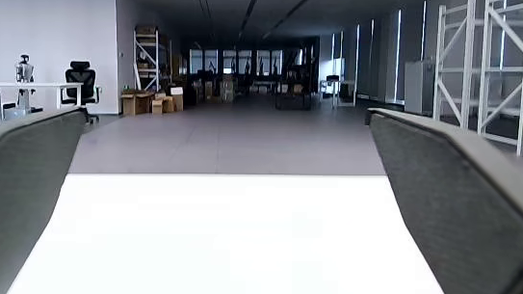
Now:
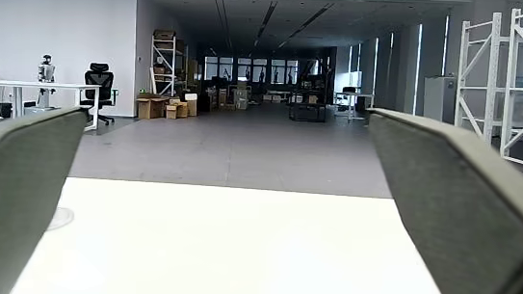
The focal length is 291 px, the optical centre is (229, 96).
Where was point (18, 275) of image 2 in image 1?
on the gripper
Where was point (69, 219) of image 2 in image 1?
hidden
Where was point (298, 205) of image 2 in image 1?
[277, 190]
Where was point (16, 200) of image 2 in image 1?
on the gripper
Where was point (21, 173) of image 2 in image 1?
on the gripper
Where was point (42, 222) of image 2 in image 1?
on the gripper
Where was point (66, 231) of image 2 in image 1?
hidden
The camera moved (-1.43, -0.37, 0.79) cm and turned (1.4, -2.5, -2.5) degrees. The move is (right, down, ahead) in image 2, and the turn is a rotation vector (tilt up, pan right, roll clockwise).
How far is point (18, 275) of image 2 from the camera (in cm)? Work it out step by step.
Match in image 1: it moves with the camera, so can't triangulate
Depth ≈ 6.9 cm
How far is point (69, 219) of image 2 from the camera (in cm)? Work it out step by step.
Match in image 1: hidden, so can't triangulate
Depth ≈ 34.6 cm
